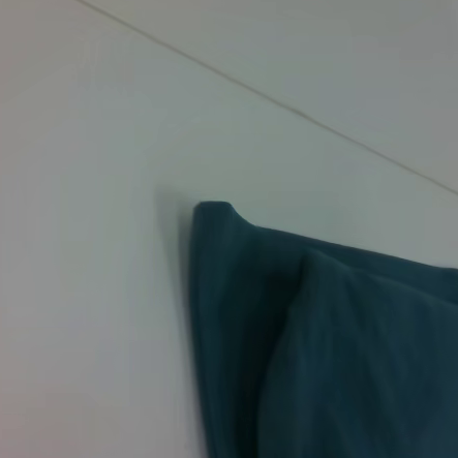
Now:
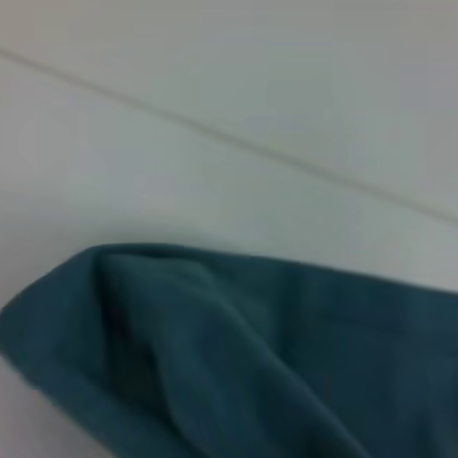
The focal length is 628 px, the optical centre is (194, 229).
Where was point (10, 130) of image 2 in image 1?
out of view
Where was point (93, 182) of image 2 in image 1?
[52, 86]
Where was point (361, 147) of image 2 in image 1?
[357, 109]
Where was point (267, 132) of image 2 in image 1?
[256, 75]
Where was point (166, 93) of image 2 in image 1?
[145, 15]
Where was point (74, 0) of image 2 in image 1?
out of view
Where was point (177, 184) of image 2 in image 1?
[151, 107]
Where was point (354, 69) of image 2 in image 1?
[349, 35]
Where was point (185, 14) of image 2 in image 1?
out of view
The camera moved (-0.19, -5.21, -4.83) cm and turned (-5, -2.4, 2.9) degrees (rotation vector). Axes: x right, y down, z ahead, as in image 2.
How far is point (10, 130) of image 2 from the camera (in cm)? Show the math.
Same point in image 1: out of view, so can't triangulate
Estimated depth ≈ 28.2 cm
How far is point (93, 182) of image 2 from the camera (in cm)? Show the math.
Same point in image 1: (52, 86)
Lens distortion: small
Without the rotation = (52, 86) rotated by (5, 2.4, -2.9) degrees = (68, 36)
Disparity in y = 36 - 182 = -146 px
Pixels from centre = 36 - 229 = -193 px
Depth = (focal length × move down - pixels from centre × move ahead) / disparity = (628 × (-5.21) - (-193) × (-4.83)) / (-146) = (-3271.88 - 932.19) / (-146) = -4204.07 / (-146) = 28.8 cm
